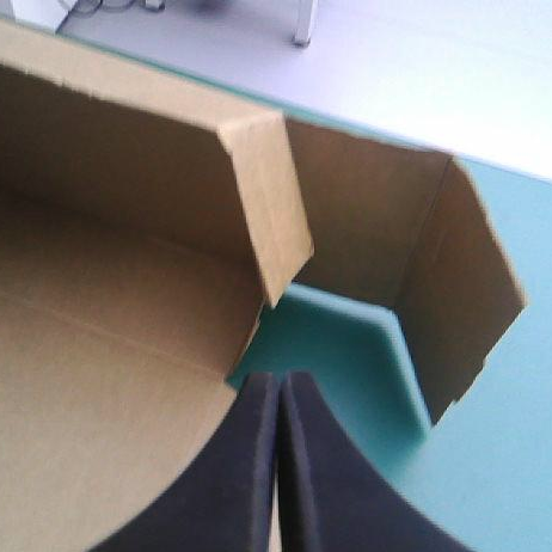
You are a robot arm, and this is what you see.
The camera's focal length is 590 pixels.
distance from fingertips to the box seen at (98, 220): 43.1 cm
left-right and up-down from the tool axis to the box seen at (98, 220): left: 15.4 cm, down: 7.9 cm
